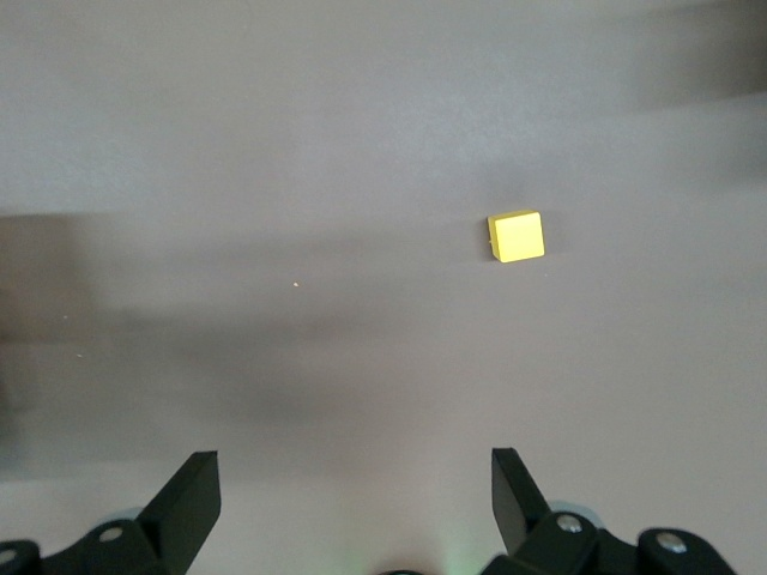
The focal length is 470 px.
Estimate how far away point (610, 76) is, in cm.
50.9
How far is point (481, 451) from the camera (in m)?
0.621
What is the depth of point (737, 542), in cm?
63.8
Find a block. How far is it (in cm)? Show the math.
Position in the image: (515, 230)
Endpoints: (513, 213), (519, 259)
Apparent size = sqrt((519 - 513)^2 + (259 - 213)^2) = 46 px
True size ≈ 5.2 cm
Distance = focal length * true size / apparent size = 470 * 5.2 / 46 = 53.1 cm
